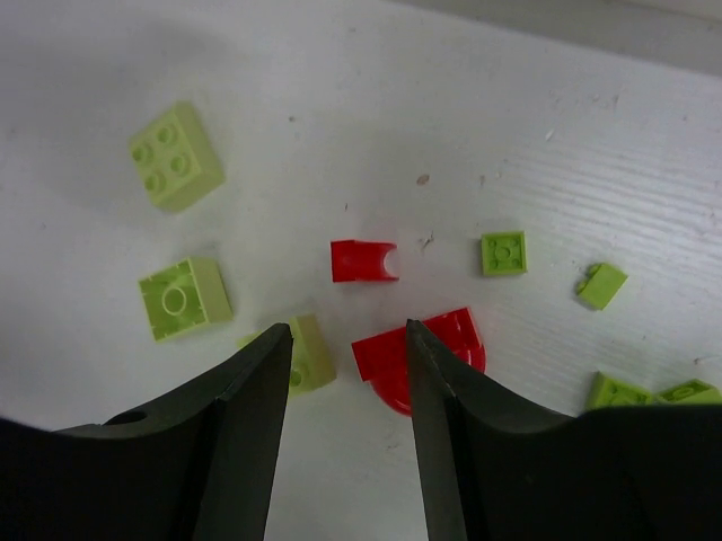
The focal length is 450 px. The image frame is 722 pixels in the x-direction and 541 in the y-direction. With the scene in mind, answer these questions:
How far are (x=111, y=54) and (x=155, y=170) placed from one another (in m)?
0.09

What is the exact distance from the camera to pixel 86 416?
0.24 meters

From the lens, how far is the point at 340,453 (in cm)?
19.9

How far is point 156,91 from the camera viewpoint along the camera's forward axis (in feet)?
0.77

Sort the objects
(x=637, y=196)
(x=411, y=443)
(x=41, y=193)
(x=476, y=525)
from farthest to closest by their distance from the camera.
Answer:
(x=41, y=193)
(x=411, y=443)
(x=637, y=196)
(x=476, y=525)

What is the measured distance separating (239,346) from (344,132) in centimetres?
11.1

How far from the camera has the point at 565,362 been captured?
173 millimetres

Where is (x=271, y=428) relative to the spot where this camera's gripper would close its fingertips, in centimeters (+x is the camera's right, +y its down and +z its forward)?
(-1.9, 2.2, -3.1)

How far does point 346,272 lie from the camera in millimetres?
175

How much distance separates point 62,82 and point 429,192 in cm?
22.4

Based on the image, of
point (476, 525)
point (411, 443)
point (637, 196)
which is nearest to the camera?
point (476, 525)

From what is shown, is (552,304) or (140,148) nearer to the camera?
(552,304)

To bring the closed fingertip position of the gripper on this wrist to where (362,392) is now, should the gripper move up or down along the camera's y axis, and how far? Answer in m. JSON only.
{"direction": "down", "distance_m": 0.033}

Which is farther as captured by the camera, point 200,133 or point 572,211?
point 200,133

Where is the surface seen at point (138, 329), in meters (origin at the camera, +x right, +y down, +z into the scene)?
(-0.118, 0.029, 0.233)

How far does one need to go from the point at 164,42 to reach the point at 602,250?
23.7cm

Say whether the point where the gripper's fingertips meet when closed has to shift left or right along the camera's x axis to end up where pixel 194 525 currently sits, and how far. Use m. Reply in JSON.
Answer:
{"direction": "left", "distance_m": 0.022}

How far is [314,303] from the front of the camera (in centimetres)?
20.4

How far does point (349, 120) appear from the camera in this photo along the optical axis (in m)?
0.20

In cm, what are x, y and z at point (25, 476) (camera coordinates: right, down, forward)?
(-3.0, 1.8, 3.9)

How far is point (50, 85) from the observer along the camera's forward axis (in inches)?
10.09

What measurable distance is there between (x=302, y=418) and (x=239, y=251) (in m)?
0.09

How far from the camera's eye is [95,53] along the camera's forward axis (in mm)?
247

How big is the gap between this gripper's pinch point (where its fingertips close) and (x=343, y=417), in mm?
67

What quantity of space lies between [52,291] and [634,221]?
294mm

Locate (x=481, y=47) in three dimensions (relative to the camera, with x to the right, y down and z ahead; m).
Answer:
(0.050, -0.095, 0.186)
